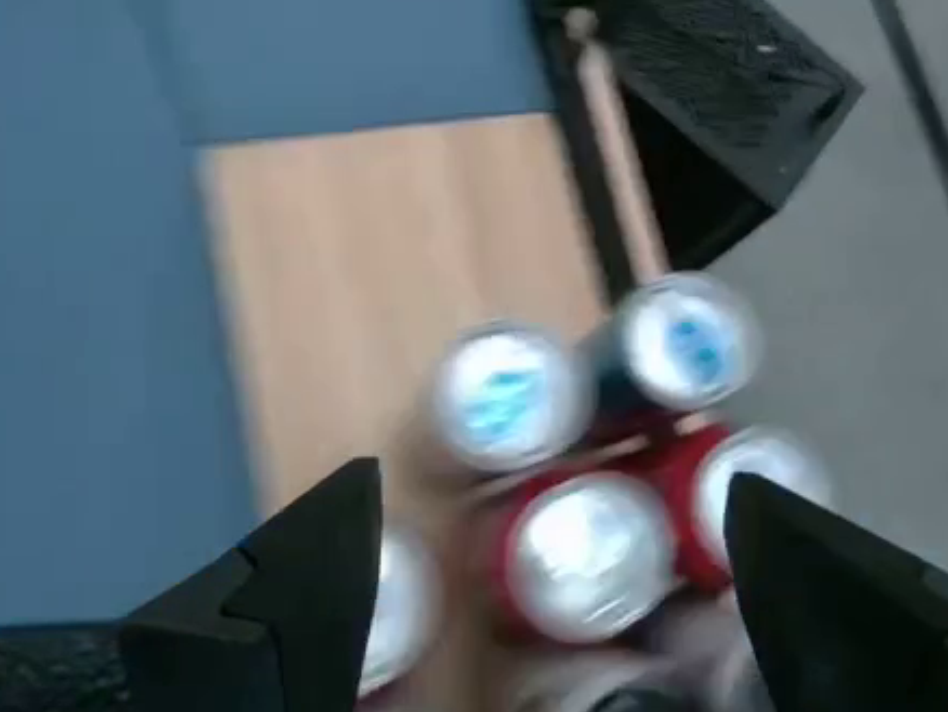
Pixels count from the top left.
The remaining forward travel before the fingers are even with the free can located at (507, 407) is 5.2 inches.
